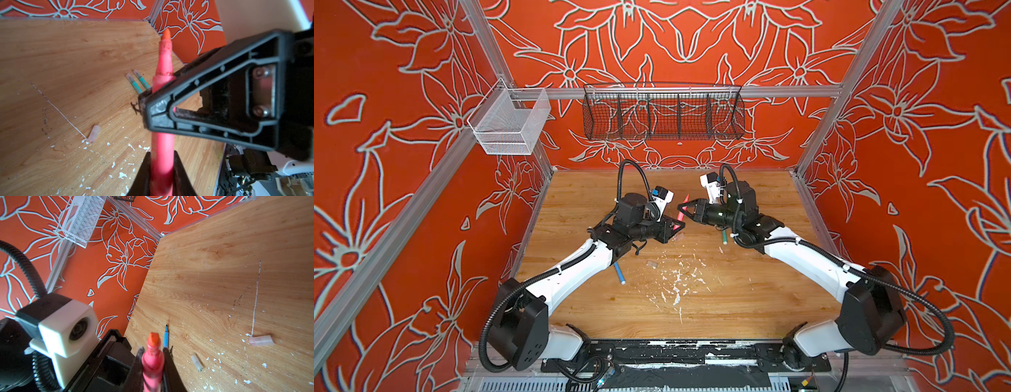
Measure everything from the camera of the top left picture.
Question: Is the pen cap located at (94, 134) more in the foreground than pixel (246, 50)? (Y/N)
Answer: N

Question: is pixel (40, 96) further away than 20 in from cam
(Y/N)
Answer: N

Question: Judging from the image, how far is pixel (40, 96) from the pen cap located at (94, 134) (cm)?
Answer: ~14.0 cm

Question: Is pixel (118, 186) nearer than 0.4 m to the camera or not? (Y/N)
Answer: Y

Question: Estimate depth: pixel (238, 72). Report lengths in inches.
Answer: ~2.7 in

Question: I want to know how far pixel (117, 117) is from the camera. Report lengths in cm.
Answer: ~30.4 cm

